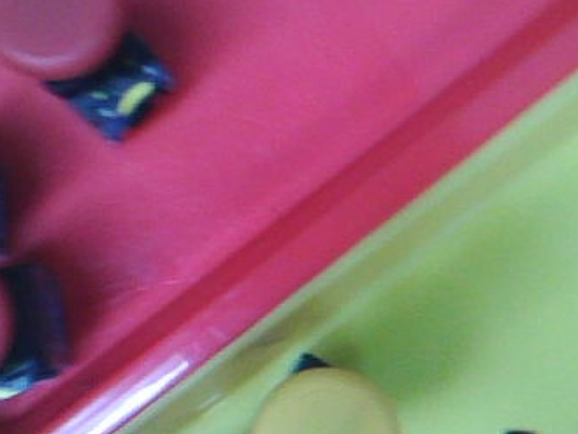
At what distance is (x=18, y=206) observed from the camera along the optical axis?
0.960 ft

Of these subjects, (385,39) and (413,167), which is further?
(385,39)

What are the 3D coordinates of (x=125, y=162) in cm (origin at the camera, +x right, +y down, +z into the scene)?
(-5.6, -1.8, 29.5)

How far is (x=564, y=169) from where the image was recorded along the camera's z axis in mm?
297

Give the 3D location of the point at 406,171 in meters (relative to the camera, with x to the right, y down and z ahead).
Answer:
(0.036, -0.014, 0.266)

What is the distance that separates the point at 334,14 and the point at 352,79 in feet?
0.076

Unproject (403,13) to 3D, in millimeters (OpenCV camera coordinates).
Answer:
(39, -69, 302)

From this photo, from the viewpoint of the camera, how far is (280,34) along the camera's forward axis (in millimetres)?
301

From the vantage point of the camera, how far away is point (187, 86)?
29.9 cm

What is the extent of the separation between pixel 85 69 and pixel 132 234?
0.080 m

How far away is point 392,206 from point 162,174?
0.081m

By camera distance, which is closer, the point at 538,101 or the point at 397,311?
the point at 538,101

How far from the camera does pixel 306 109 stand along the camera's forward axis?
0.978 feet

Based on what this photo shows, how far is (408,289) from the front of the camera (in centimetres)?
29.2

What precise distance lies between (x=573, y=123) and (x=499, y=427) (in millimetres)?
105

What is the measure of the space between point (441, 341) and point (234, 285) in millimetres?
76

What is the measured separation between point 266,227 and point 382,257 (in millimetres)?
40

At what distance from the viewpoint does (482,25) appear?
0.990 feet

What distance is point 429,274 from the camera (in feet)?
0.961

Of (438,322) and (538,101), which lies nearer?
(538,101)

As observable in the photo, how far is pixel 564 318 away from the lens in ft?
0.954
